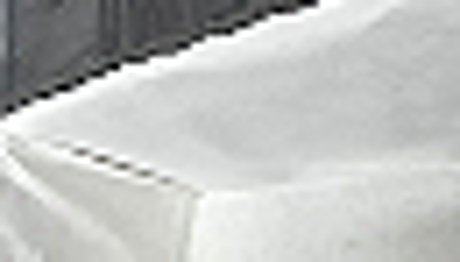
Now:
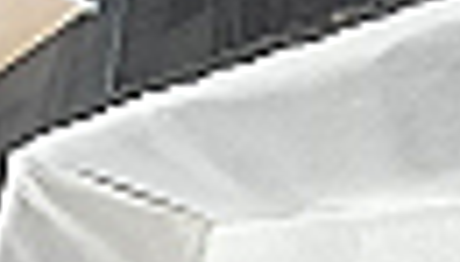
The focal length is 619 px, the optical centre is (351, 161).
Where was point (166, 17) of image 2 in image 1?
out of view
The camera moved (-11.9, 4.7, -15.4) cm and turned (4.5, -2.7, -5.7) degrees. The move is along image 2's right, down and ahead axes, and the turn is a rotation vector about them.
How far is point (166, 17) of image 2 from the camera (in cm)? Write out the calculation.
Same point in image 1: out of view, so can't triangulate
Depth ≈ 182.7 cm
